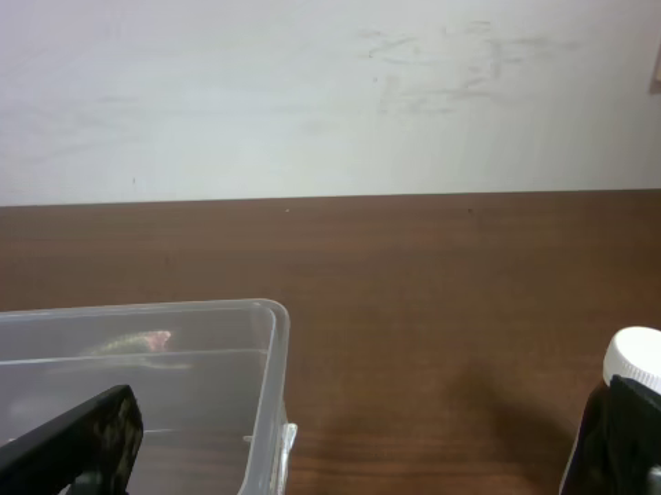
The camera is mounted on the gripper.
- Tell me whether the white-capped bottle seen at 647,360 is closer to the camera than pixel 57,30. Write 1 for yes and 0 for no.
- 1
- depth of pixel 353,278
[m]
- 0.447m
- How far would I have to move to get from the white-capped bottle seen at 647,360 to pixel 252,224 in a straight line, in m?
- 0.465m
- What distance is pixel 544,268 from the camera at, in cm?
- 43.5cm
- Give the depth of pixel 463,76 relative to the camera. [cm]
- 55.1cm
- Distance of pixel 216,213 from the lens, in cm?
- 61.2cm
